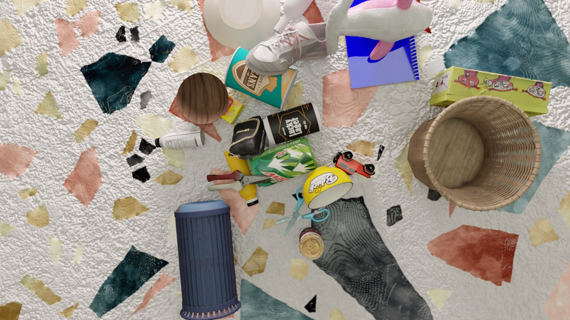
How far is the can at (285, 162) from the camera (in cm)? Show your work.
Opposite edges: (250, 173), (312, 152)
Physical span across the view ~ 15.3 cm
Span in the image = sqrt((312 - 250)**2 + (173 - 152)**2) = 65 px
Focal length ~ 410 px
Distance from the camera = focal length * physical span / span in the image = 410 * 15.3 / 65 = 96.5 cm
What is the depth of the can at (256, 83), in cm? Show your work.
Opposite edges: (228, 66), (290, 91)
Physical span across the view ~ 15.5 cm
Span in the image = sqrt((290 - 228)**2 + (91 - 66)**2) = 67 px
Distance from the camera = focal length * physical span / span in the image = 410 * 15.5 / 67 = 94.9 cm
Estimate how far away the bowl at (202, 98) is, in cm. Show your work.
Opposite edges: (175, 98), (228, 98)
Physical span across the view ~ 12.1 cm
Span in the image = 228 - 175 = 53 px
Distance from the camera = focal length * physical span / span in the image = 410 * 12.1 / 53 = 93.6 cm
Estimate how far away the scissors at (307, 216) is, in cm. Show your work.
Opposite edges: (275, 223), (329, 212)
Physical span across the view ~ 13.5 cm
Span in the image = sqrt((329 - 275)**2 + (223 - 212)**2) = 55 px
Distance from the camera = focal length * physical span / span in the image = 410 * 13.5 / 55 = 100.6 cm
